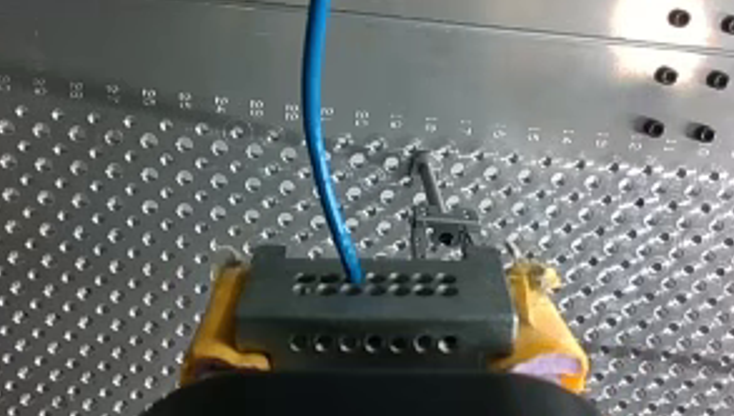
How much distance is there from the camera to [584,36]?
0.44 metres

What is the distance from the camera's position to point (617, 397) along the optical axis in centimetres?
51.7

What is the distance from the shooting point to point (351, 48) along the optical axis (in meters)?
0.44

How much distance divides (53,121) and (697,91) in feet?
1.25

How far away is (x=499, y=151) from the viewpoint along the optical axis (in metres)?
0.46

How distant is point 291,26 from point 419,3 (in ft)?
0.24

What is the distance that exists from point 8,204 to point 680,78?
0.41 m

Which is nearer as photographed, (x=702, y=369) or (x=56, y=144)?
(x=56, y=144)

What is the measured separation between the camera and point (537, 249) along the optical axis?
1.584ft

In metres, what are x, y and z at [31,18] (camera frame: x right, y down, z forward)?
(-0.190, -0.107, 0.441)

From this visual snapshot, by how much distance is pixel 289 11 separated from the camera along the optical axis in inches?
17.27

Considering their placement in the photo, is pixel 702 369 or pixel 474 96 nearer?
pixel 474 96

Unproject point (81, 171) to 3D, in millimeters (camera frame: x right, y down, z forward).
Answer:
(-174, -22, 467)

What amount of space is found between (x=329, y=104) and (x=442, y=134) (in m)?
0.07

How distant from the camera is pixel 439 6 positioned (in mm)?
437

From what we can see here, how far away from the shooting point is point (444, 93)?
452mm
